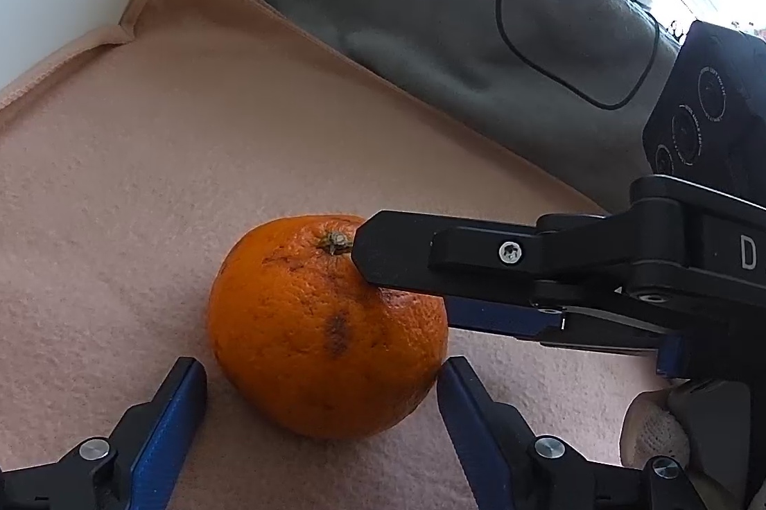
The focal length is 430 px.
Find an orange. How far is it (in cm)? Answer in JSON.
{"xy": [332, 356], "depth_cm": 9.8}
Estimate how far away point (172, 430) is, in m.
0.086
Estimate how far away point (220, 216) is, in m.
0.168
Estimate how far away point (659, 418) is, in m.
0.100
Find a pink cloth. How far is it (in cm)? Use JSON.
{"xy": [28, 287], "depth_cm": 11.1}
